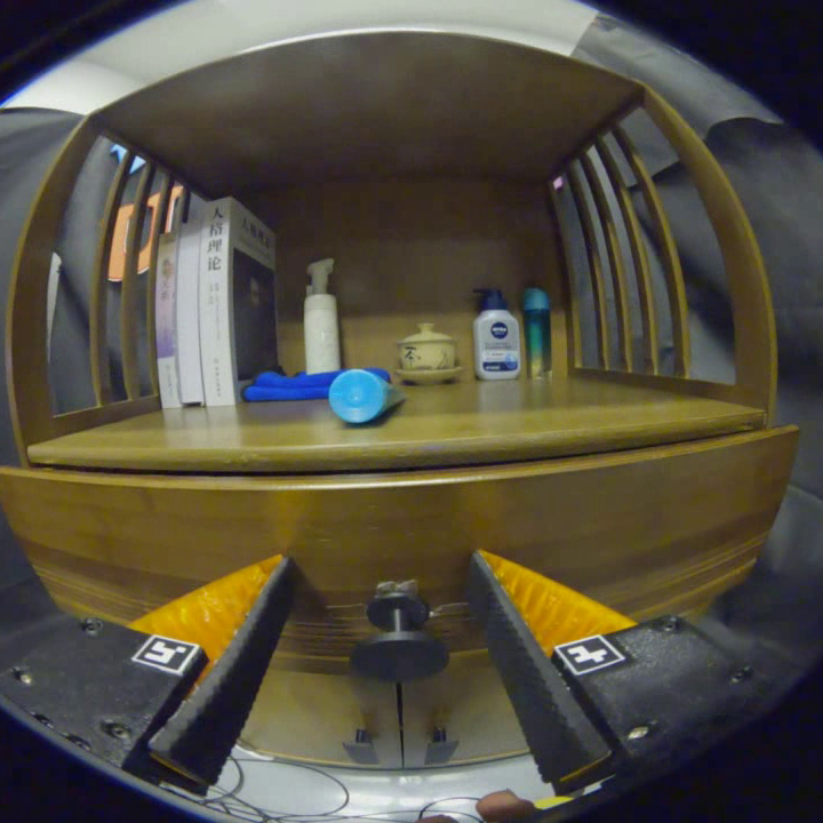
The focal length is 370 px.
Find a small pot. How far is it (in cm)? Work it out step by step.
Pixel: (426, 350)
Edges: (397, 347), (454, 345)
Size in the image = √((454 - 397)² + (347 - 345)²) = 57 px
True size ≈ 7.1 cm
Depth = focal length · true size / size in the image = 370 · 7.1 / 57 = 46.1 cm
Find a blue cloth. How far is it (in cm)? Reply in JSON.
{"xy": [304, 386], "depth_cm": 37.3}
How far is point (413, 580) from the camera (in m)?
0.144
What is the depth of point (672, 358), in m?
0.278
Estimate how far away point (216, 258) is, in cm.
33.2
